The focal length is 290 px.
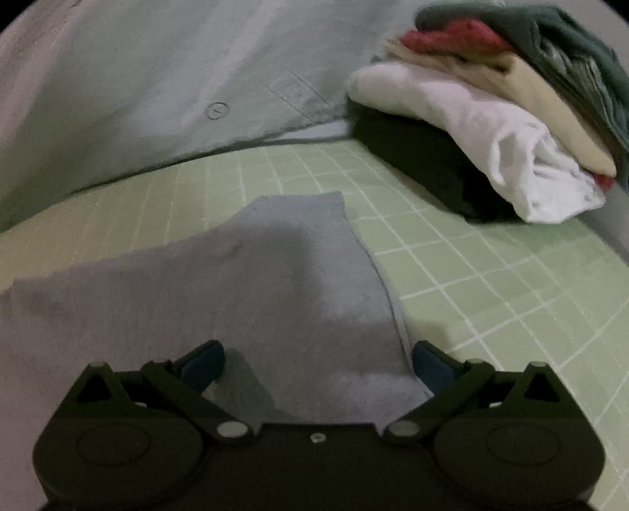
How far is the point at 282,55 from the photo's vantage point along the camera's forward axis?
0.282 meters

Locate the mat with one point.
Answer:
(491,283)

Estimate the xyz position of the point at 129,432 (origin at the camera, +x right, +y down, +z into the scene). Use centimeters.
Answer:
(-4.1, 3.4, 4.6)

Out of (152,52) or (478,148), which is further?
(152,52)

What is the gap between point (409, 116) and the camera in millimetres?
270

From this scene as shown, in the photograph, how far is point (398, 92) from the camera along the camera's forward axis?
24.3 centimetres

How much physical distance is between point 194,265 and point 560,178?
320mm

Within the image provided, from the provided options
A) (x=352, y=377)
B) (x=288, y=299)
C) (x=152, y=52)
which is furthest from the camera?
(x=152, y=52)

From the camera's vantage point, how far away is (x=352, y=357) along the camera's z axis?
0.141 m

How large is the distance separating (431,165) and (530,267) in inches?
5.09

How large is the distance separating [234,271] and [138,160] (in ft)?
0.891

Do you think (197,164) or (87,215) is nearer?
(87,215)

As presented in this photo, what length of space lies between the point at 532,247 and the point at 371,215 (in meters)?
0.151

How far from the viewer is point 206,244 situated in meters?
0.207

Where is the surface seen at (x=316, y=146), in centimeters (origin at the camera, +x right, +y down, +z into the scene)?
(-0.7, -16.7, 36.3)

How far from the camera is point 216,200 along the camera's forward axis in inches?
10.18

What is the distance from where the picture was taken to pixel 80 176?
0.291 metres

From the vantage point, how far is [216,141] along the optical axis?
0.336m
